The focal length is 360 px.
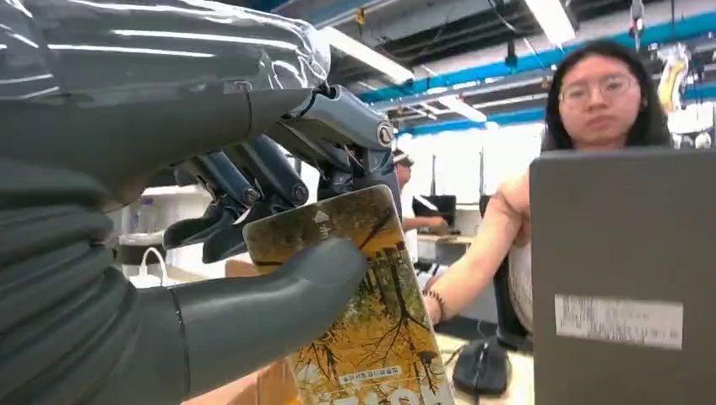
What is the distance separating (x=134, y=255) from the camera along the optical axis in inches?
27.38

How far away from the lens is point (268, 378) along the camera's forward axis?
248mm

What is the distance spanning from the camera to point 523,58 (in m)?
3.158
